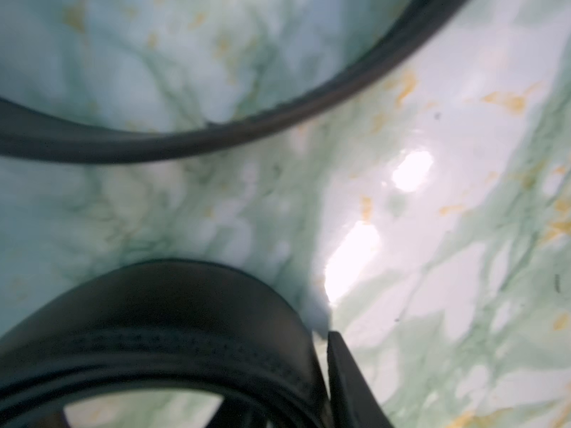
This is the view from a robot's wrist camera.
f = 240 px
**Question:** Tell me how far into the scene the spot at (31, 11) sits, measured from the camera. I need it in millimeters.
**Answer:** Somewhere near 59 mm.

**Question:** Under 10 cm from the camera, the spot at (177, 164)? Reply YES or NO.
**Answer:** YES

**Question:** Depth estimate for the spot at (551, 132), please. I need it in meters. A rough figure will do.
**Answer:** The camera is 0.09 m from the spot at (551, 132).

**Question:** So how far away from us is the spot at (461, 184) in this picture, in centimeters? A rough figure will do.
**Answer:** I'd say 9 cm.

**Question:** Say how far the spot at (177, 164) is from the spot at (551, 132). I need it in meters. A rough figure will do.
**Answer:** ~0.13 m

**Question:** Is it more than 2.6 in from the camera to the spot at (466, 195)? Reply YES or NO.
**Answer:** YES

